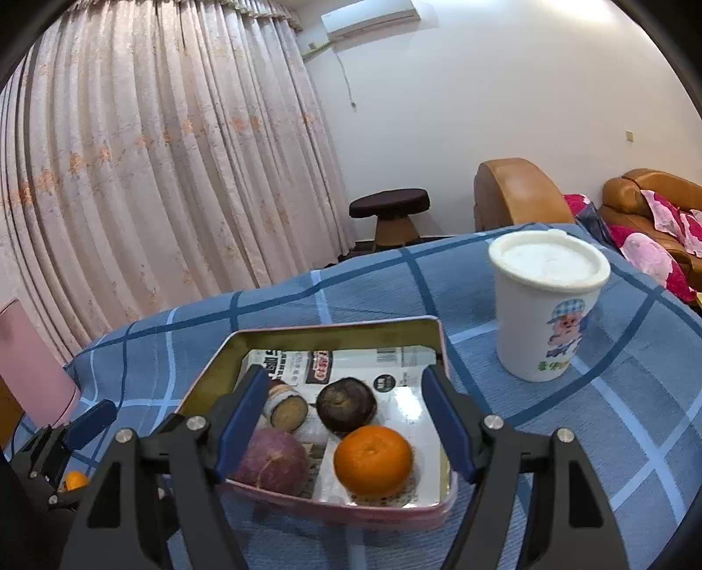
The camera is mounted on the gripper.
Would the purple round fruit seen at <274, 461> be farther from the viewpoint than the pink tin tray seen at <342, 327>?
No.
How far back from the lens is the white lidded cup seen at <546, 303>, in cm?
Approx. 13 cm.
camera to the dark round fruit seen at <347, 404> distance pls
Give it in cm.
Approx. 18 cm.
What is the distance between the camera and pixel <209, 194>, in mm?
Approx. 1153 mm.
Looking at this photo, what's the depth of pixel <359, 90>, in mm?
Approx. 1834 mm.
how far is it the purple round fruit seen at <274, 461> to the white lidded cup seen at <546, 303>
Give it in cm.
Approx. 18 cm.
